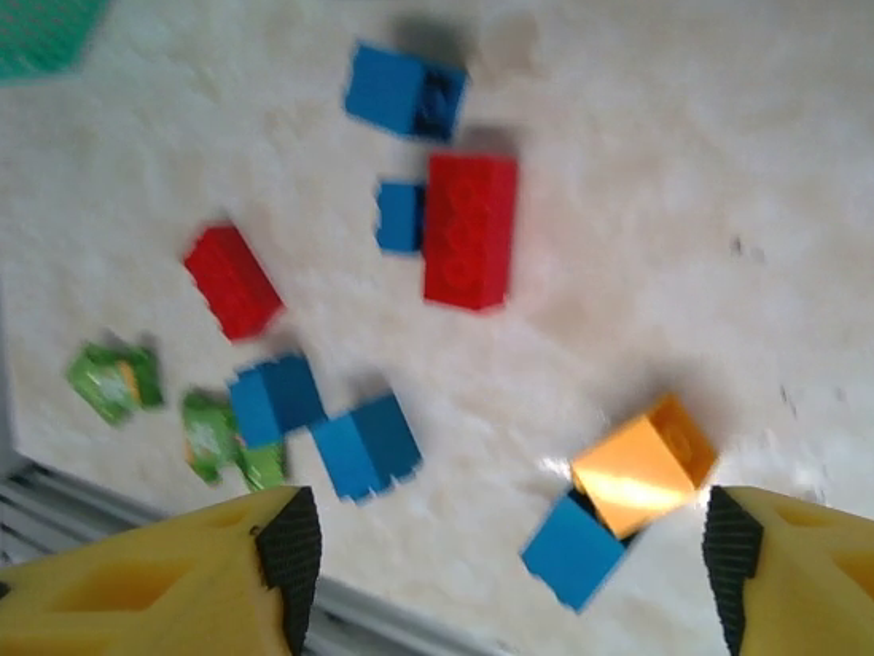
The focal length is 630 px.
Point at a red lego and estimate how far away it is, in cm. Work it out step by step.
Position in the image: (472, 187)
Edge pixels: (462, 305), (474, 155)
Size in the image = √((474 − 462)² + (305 − 155)²) = 150 px
Real size ≈ 6.2 cm
Distance from the camera = focal length × real size ÷ size in the image = 630 × 6.2 ÷ 150 = 26.0 cm
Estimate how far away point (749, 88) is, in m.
0.22
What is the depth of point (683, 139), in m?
0.23
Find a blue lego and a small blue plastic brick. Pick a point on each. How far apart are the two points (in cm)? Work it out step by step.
Blue lego: pixel (274, 394), depth ≈ 32.4 cm
Small blue plastic brick: pixel (405, 94), depth ≈ 25.4 cm
Gap across the image ≈ 15.6 cm
Depth gap = 32.4 − 25.4 = 7.0 cm
Total distance = √(gap across the image² + depth gap²) = √(15.6² + 7.0²) = 17.1 cm
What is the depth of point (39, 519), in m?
0.55
